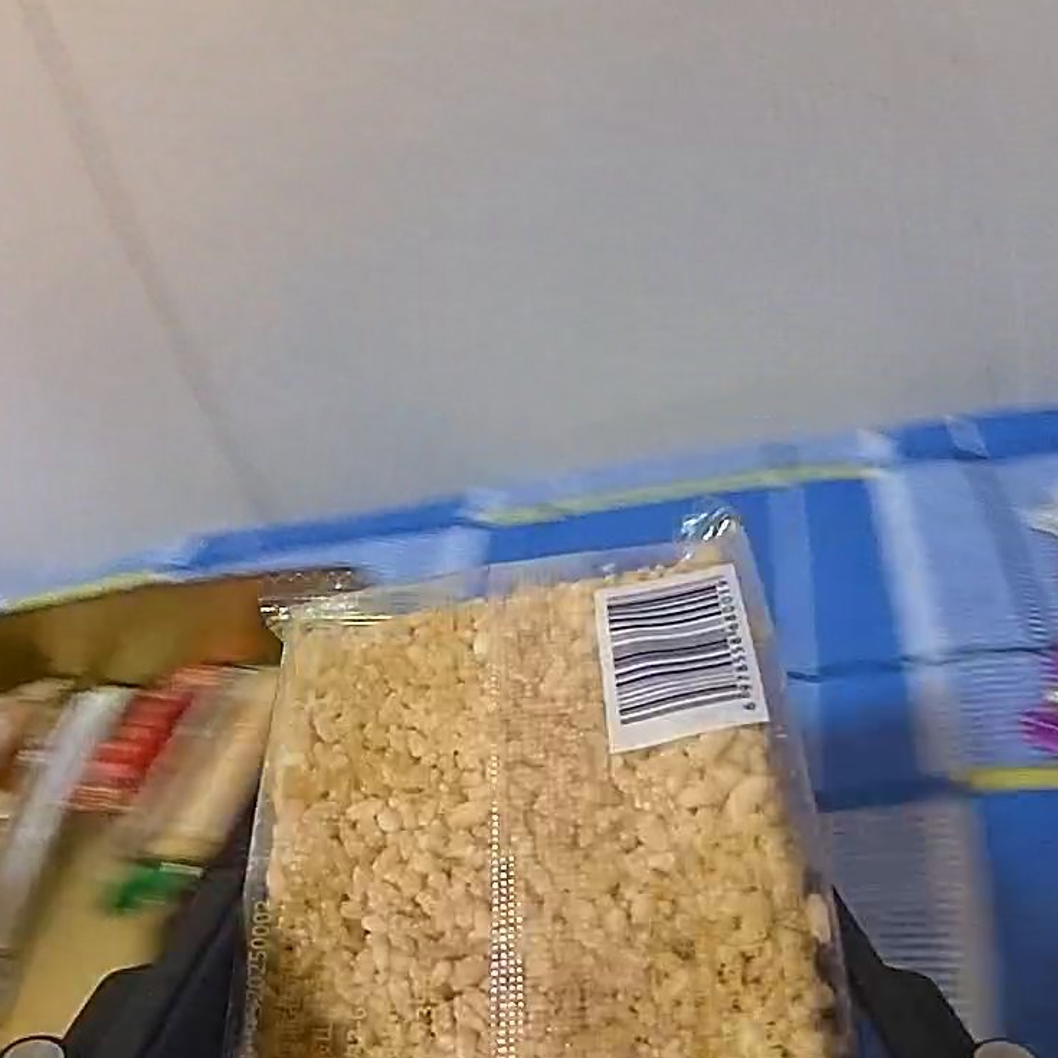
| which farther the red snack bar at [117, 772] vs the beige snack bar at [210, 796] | red snack bar |
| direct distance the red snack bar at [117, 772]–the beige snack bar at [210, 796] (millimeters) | 71 |
